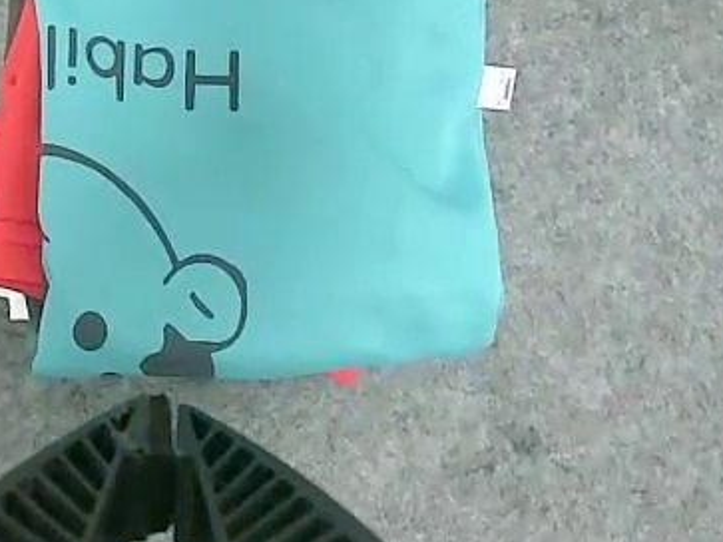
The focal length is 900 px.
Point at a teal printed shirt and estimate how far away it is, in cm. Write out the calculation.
Position in the image: (263, 98)
Opposite edges: (45, 94), (477, 92)
Size in the image = sqrt((477 - 45)^2 + (94 - 92)^2) = 432 px
Physical size ≈ 13.7 cm
Distance from the camera = focal length * physical size / size in the image = 900 * 13.7 / 432 = 28.5 cm
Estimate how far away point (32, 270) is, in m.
0.272
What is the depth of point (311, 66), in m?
0.278
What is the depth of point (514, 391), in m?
0.361
